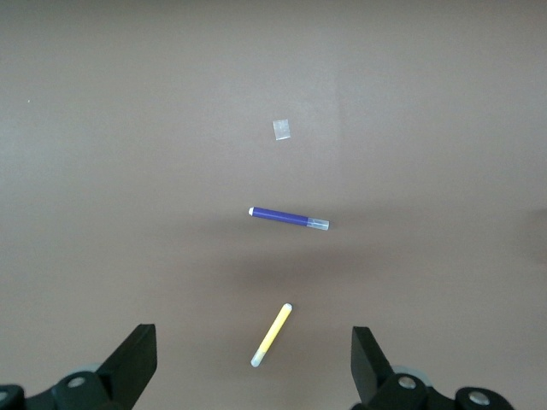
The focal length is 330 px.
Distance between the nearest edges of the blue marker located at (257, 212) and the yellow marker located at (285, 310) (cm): 13.7
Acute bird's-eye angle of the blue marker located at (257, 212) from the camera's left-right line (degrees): 11
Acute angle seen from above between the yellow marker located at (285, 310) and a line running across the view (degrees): 62
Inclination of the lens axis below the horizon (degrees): 80
